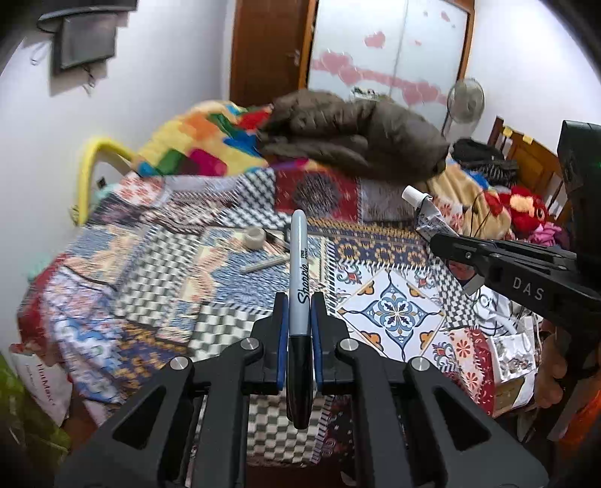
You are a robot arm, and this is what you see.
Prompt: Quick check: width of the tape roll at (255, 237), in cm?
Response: 4.1 centimeters

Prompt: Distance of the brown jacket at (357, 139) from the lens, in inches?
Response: 19.9 inches

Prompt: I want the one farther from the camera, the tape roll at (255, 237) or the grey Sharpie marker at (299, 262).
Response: the tape roll

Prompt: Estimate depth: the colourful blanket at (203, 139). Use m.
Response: 0.635 meters

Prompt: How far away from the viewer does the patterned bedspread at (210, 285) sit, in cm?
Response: 34.2 centimeters

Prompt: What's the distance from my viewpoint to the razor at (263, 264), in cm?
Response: 38.0 centimeters

